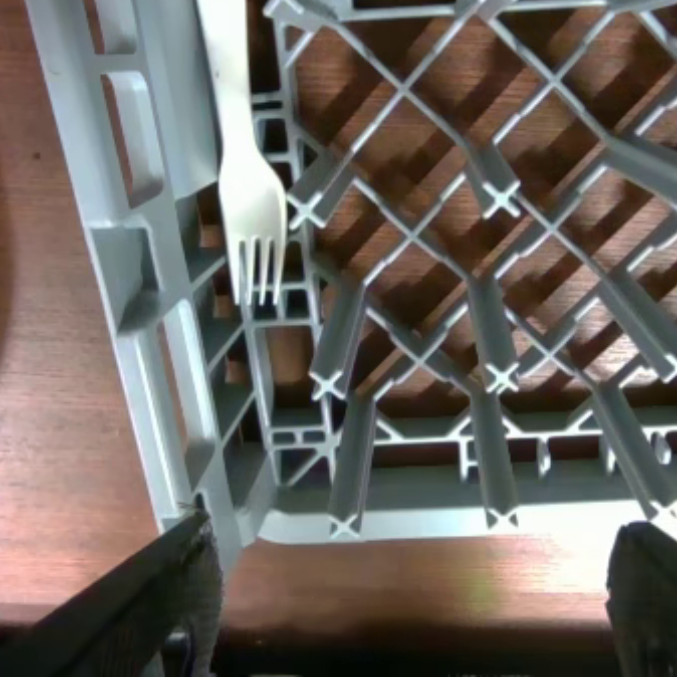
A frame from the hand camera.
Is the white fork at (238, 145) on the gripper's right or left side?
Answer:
left
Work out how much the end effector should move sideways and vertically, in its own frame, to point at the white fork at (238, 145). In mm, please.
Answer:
left 64mm; up 30mm
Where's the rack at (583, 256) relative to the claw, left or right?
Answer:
right
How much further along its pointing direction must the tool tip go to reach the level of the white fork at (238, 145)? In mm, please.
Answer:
about 164mm
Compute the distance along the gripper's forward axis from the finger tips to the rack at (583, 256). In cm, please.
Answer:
about 17.4cm
